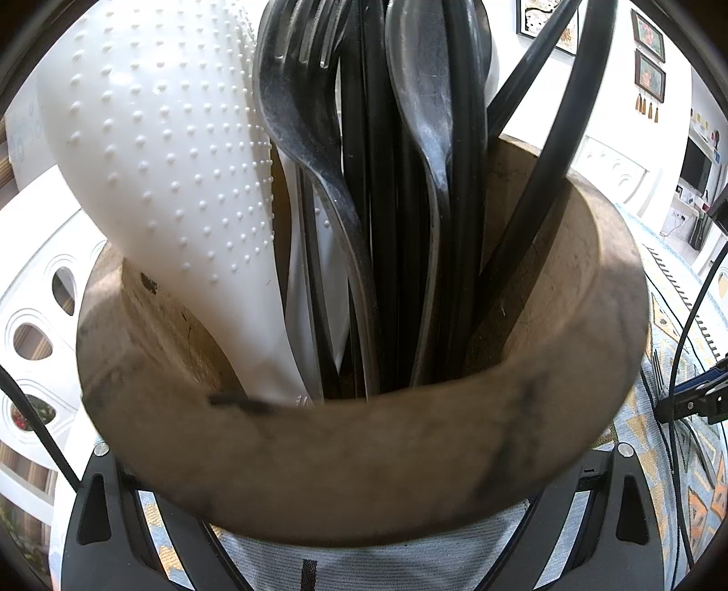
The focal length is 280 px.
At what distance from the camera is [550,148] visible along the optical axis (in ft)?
0.174
